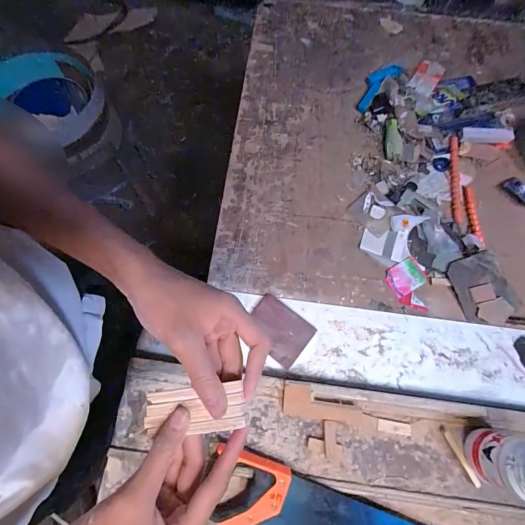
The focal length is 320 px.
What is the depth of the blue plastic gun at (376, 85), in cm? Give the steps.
Edges: (398, 65), (356, 110)
True size: about 14.6 cm
Size in the image = sqrt((398 - 356)^2 + (110 - 65)^2) = 62 px
Depth = focal length * true size / size in the image = 320 * 14.6 / 62 = 75.4 cm
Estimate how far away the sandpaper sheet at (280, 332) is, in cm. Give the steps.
Edges: (252, 310), (303, 350)
True size: about 11.9 cm
Size in the image = sqrt((303 - 252)^2 + (350 - 310)^2) = 65 px
Depth = focal length * true size / size in the image = 320 * 11.9 / 65 = 58.6 cm
